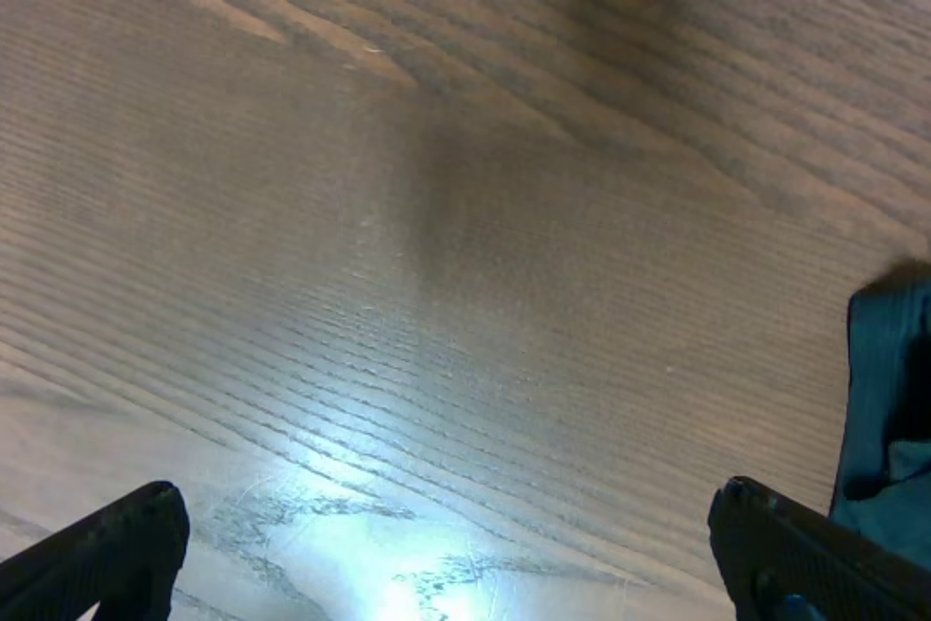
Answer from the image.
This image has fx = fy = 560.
How far to the side of the end effector does the fabric at pixel (916, 494) lie (cm)? Reply in plain English.
=> 21.2 cm right to line up with the fabric at pixel (916, 494).
Forward gap along the tool axis between gripper tips and the fabric at pixel (916, 494) (cm)? Tell me briefly.
=> Approximately 12.0 cm.
